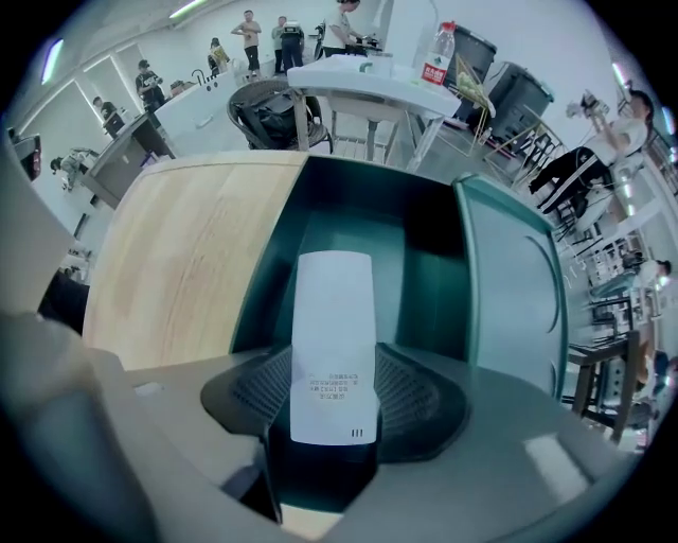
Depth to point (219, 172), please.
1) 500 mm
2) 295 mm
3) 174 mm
3) 174 mm
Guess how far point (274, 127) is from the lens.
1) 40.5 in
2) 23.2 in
2) 23.2 in
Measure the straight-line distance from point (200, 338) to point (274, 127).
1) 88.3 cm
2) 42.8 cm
1) 88.3 cm
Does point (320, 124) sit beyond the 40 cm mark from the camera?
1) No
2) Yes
2) Yes
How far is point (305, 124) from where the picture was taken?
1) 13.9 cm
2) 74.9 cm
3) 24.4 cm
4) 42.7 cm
4) 42.7 cm
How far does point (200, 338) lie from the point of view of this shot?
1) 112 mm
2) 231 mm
1) 112 mm
